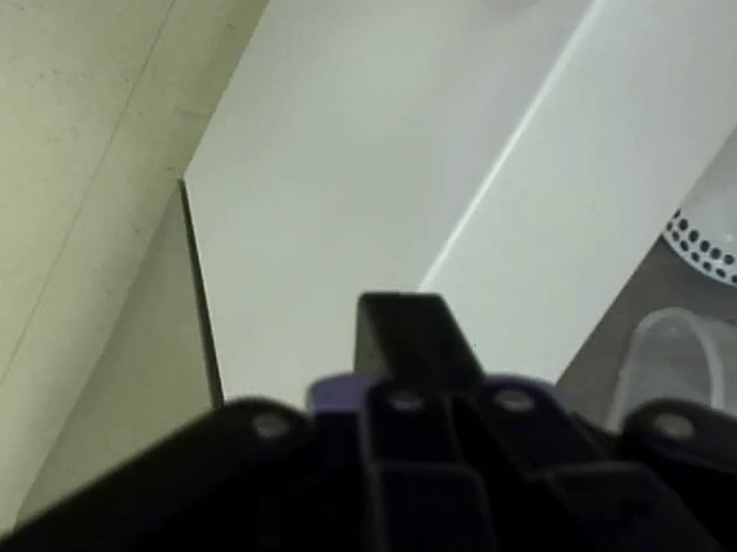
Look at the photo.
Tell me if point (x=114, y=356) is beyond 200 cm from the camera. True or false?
False.
